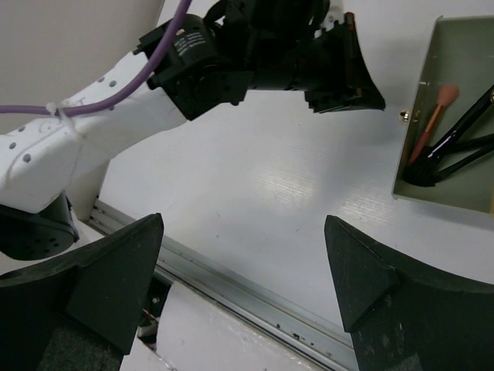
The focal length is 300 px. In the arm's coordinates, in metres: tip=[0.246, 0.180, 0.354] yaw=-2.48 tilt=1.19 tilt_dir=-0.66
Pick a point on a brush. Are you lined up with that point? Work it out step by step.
Brush: pixel (448, 94)
Going straight down, the gripper lands at: (374, 248)
Offset right in the picture ≈ 0.116 m
Offset up in the picture ≈ 0.201 m
Picture right, in the arm's axes = (cos(yaw), sin(yaw)) = (cos(-2.48), sin(-2.48)) = (-0.789, -0.614)
Picture up, in the arm's axes = (-sin(yaw), cos(yaw)) = (0.614, -0.789)
Move = offset right × picture right + offset up × picture up = 0.116 × (-0.789, -0.614) + 0.201 × (0.614, -0.789) = (0.032, -0.230) m
Target = tip + move = (0.246, 0.180) + (0.032, -0.230) = (0.278, -0.050) m
Distance to move = √(0.032² + (-0.230)²) = 0.232 m
Lined up (within 0.02 m)? 0.232 ≥ 0.02, so no
